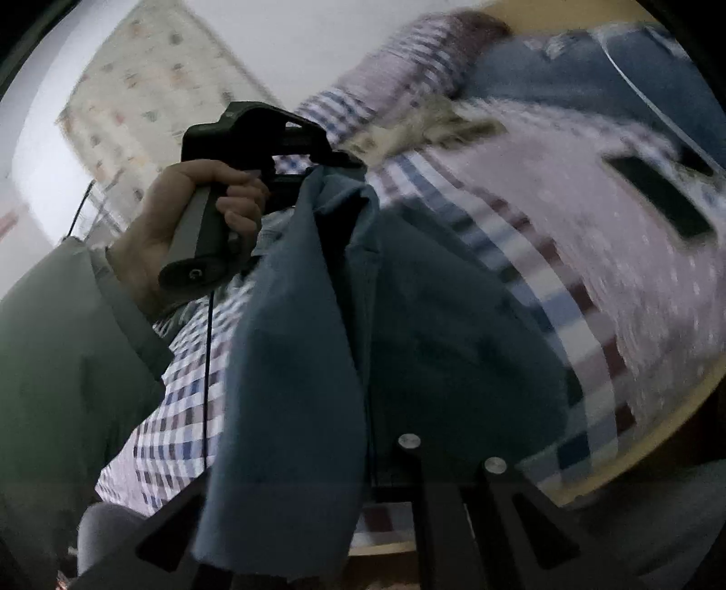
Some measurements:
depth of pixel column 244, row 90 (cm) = 99
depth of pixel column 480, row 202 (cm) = 27
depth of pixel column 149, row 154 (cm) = 110
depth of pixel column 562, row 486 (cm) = 10
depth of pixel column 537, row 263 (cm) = 18
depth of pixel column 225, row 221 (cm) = 15
